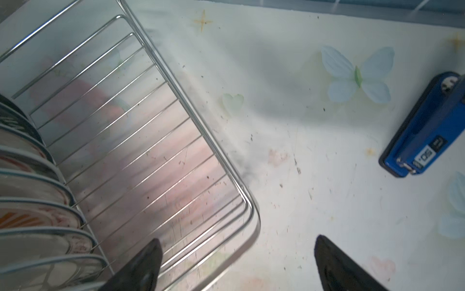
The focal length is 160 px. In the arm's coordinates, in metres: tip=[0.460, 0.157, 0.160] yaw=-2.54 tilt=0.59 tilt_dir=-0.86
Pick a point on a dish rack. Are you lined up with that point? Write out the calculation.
Dish rack: at (154, 182)
Where the gripper would land: (242, 202)
Error right in the picture ≈ -0.134 m
Error up in the picture ≈ 0.028 m
Picture right, in the arm's axes = (cos(yaw), sin(yaw)) = (cos(-2.54), sin(-2.54)) = (-0.824, -0.566)
Picture up, in the arm's axes = (-sin(yaw), cos(yaw)) = (0.566, -0.824)
Move = error right × picture right + error up × picture up = -0.134 × (-0.824, -0.566) + 0.028 × (0.566, -0.824) = (0.126, 0.053) m
Goal = tip + move = (0.460, 0.157) + (0.126, 0.053) = (0.586, 0.210) m
Distance to move = √(0.126² + 0.053²) = 0.137 m
Lined up (within 0.02 m)? 0.137 ≥ 0.02, so no
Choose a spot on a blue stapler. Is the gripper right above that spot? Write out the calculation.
Blue stapler: at (420, 136)
Where the gripper would land: (242, 202)
Error right in the picture ≈ 0.221 m
Error up in the picture ≈ 0.080 m
Picture right, in the arm's axes = (cos(yaw), sin(yaw)) = (cos(-2.54), sin(-2.54)) = (-0.824, -0.566)
Picture up, in the arm's axes = (-sin(yaw), cos(yaw)) = (0.566, -0.824)
Move = error right × picture right + error up × picture up = 0.221 × (-0.824, -0.566) + 0.080 × (0.566, -0.824) = (-0.137, -0.191) m
Goal = tip + move = (0.460, 0.157) + (-0.137, -0.191) = (0.323, -0.034) m
Distance to move = √((-0.137)² + (-0.191)²) = 0.235 m
Lined up (within 0.02 m)? 0.235 ≥ 0.02, so no
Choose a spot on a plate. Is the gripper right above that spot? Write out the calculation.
Plate: at (46, 213)
Where the gripper would land: (242, 202)
Error right in the picture ≈ -0.196 m
Error up in the picture ≈ 0.004 m
Picture right, in the arm's axes = (cos(yaw), sin(yaw)) = (cos(-2.54), sin(-2.54)) = (-0.824, -0.566)
Picture up, in the arm's axes = (-sin(yaw), cos(yaw)) = (0.566, -0.824)
Move = error right × picture right + error up × picture up = -0.196 × (-0.824, -0.566) + 0.004 × (0.566, -0.824) = (0.164, 0.108) m
Goal = tip + move = (0.460, 0.157) + (0.164, 0.108) = (0.624, 0.265) m
Distance to move = √(0.164² + 0.108²) = 0.196 m
Lined up (within 0.02 m)? 0.196 ≥ 0.02, so no
